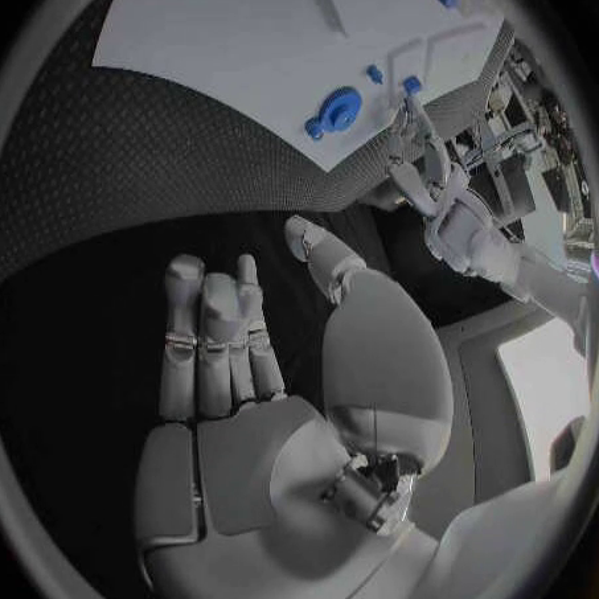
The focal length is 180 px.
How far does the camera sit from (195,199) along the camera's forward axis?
0.210 m

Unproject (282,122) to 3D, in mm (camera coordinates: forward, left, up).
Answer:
(171, 18, 168)

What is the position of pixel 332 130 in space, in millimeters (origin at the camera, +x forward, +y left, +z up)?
(199, -48, 184)

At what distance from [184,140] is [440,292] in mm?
3519

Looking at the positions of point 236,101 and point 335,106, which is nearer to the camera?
point 236,101

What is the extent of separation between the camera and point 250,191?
28.1 cm

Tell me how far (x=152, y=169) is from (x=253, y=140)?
120 millimetres

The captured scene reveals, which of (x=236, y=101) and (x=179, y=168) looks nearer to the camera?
(x=236, y=101)

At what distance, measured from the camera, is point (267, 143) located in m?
0.198

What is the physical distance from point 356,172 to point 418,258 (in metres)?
2.879

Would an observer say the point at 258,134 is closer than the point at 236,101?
No

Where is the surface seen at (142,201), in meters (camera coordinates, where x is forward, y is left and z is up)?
(0.146, 0.183, 0.092)

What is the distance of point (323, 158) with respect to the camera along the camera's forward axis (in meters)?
0.294

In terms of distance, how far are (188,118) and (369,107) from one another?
0.806 feet

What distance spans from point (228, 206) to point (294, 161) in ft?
0.427

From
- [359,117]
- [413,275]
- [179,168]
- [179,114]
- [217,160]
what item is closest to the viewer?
[179,114]

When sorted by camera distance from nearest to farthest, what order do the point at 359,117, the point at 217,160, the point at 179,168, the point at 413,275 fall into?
1. the point at 179,168
2. the point at 217,160
3. the point at 359,117
4. the point at 413,275

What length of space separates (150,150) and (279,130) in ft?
0.486

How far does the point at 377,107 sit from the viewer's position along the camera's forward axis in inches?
7.91

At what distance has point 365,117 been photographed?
217 millimetres

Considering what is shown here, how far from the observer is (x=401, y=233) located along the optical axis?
2668 mm

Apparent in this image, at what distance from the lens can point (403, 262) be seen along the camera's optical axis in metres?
2.828

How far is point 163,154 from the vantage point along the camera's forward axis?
0.120m
